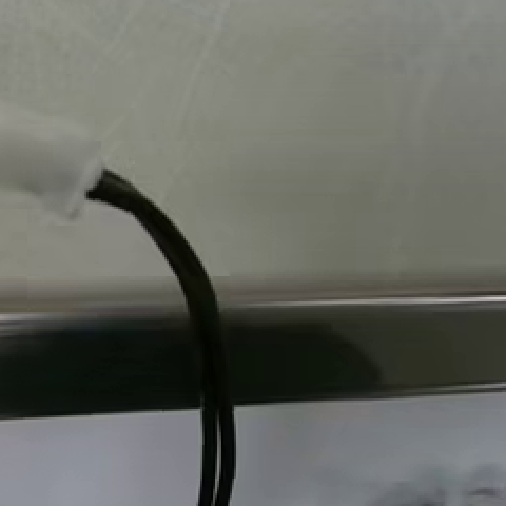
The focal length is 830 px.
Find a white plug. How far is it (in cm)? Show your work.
Location: (57, 163)
Opposite edges: (12, 188), (45, 117)
Span in pixels = sqrt((45 - 12)^2 + (188 - 117)^2) = 78 px
Physical span: about 1.0 cm
Distance = focal length * physical span / span in pixels = 830 * 1.0 / 78 = 10.6 cm
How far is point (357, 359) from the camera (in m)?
0.088
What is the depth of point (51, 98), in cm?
10.7
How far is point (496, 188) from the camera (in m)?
0.118
